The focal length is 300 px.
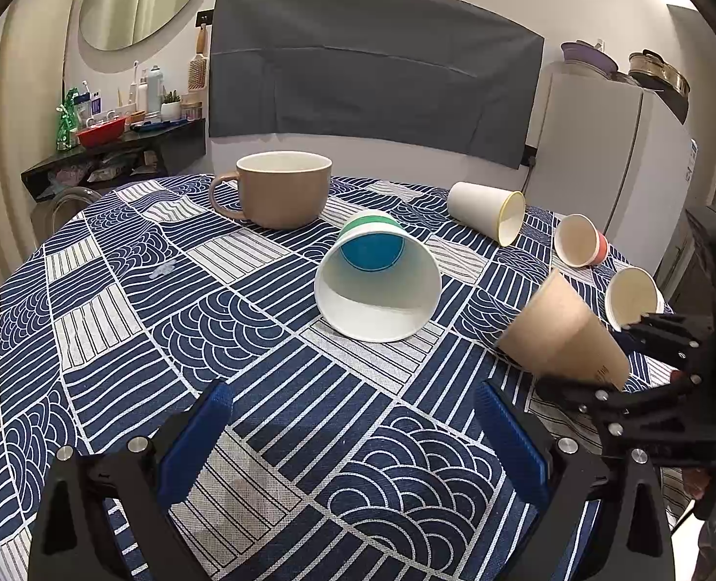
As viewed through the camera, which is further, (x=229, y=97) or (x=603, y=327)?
(x=229, y=97)

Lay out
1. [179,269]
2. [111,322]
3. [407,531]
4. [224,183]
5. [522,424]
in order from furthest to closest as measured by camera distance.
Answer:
1. [224,183]
2. [179,269]
3. [111,322]
4. [407,531]
5. [522,424]

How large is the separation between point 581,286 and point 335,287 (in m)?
0.315

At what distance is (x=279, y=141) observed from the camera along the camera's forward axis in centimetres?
88.5

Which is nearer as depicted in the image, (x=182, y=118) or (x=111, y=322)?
(x=111, y=322)

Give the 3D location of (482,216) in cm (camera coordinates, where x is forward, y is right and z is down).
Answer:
(33.6, 15.2, -9.1)

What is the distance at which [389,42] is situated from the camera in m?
0.708

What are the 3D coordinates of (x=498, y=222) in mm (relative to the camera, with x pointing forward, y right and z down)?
(317, 163, -79)

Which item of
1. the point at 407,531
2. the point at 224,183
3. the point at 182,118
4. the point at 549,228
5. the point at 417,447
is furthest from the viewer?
the point at 182,118

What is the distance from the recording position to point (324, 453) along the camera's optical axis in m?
0.127

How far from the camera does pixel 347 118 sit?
33.94 inches

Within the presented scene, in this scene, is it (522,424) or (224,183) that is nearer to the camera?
(522,424)

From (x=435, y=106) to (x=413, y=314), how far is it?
945 millimetres

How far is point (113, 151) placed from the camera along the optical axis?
579 mm

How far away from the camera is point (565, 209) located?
85.7cm

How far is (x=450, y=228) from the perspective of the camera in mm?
355

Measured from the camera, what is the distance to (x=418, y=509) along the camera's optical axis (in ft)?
0.351

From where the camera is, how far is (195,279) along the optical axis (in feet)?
0.713

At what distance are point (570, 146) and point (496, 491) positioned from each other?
1.147 metres

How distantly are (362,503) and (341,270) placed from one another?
0.520ft

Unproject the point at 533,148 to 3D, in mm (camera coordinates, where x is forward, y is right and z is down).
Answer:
(969, 715, -578)

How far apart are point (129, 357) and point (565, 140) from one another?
1.273m

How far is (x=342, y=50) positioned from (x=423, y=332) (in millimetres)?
937
